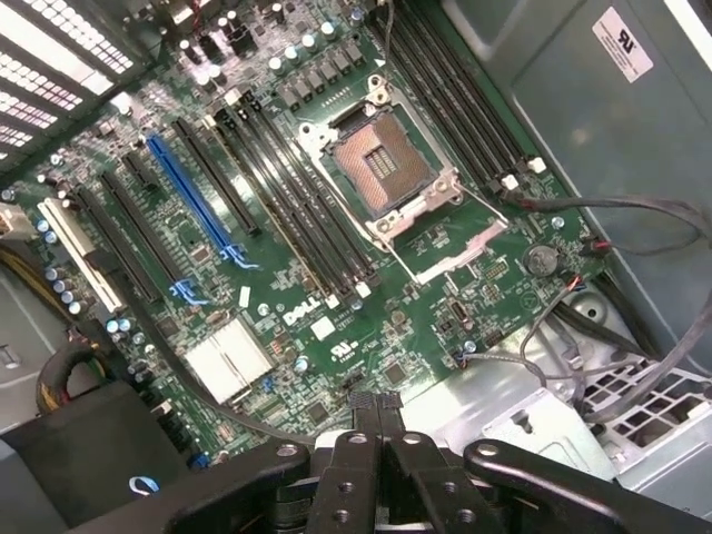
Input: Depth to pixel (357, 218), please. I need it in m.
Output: 0.287 m
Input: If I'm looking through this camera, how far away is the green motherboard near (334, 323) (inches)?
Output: 11.6 in
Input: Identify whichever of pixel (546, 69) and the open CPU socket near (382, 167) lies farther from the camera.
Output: the open CPU socket near (382, 167)
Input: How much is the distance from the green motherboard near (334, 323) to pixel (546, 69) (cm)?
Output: 19.6 cm
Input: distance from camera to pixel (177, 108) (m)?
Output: 0.294 m
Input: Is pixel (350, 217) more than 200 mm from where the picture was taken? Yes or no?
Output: yes
